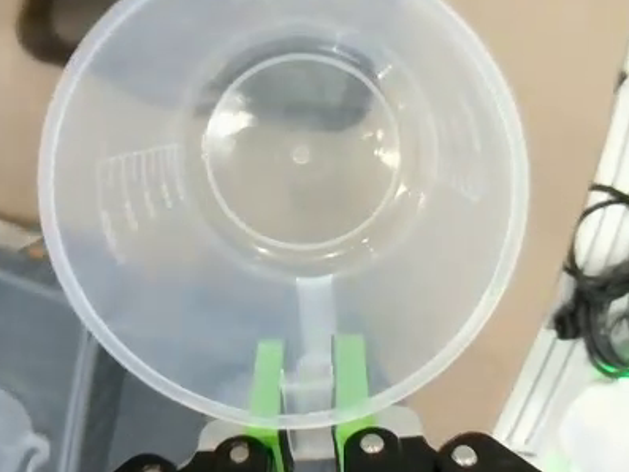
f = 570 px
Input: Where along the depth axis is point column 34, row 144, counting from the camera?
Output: 448 mm
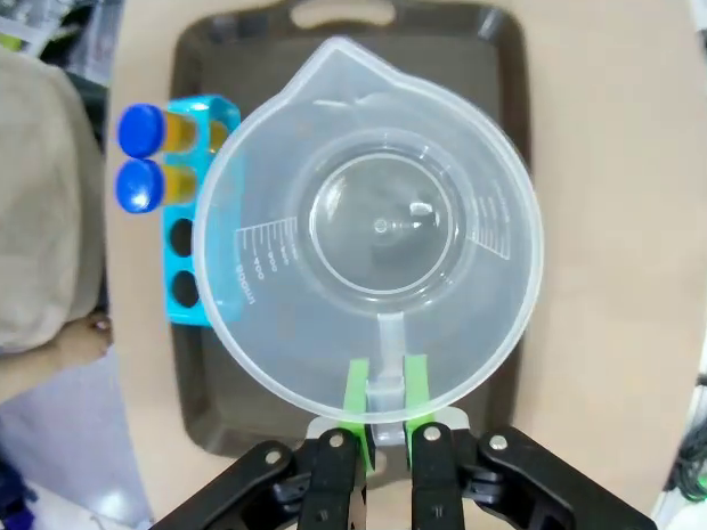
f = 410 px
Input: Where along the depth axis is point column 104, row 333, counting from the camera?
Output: 503 mm
